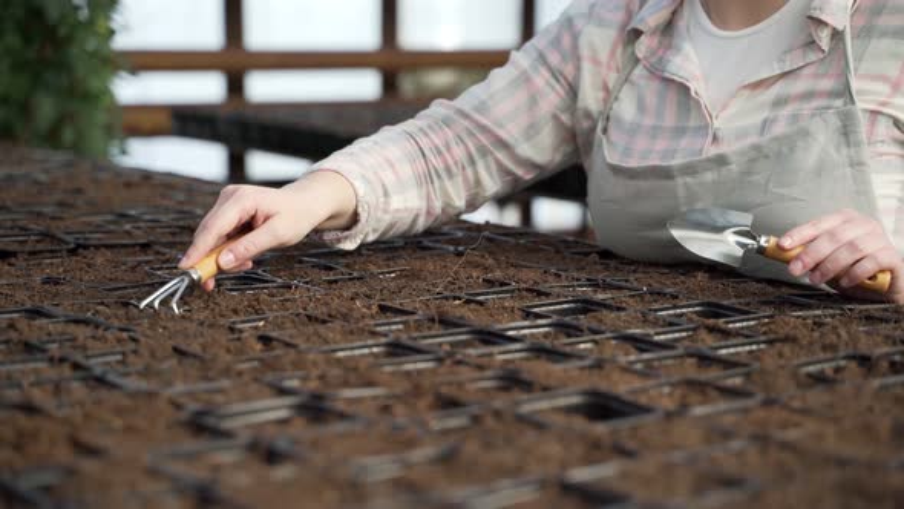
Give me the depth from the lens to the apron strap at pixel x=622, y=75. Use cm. Around 207.7 cm.
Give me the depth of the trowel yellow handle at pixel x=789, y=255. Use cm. Around 178.3 cm.
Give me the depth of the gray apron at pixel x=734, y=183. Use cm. Around 191.7 cm.
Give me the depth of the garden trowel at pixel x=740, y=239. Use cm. Around 186.1 cm.
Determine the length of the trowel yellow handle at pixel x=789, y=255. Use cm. Around 12.2 cm.
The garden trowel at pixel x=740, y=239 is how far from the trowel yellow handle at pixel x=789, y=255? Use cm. Around 8.7 cm.
